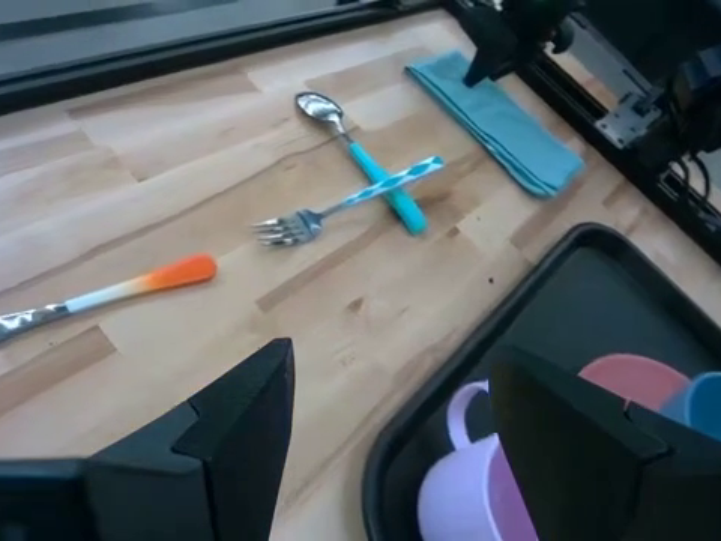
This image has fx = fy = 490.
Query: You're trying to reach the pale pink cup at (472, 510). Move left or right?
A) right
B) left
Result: A) right
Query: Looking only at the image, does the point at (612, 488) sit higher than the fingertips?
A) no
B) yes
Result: A) no
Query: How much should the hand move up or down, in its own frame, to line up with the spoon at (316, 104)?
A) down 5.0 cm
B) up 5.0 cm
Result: B) up 5.0 cm
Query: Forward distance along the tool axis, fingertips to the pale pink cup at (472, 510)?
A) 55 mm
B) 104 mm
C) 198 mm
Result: B) 104 mm
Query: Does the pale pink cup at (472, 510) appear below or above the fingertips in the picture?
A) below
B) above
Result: A) below
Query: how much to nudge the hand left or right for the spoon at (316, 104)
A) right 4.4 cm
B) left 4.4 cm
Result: B) left 4.4 cm
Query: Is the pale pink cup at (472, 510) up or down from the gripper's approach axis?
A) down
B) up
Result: A) down
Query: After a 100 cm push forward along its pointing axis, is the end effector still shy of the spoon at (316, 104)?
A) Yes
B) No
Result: B) No
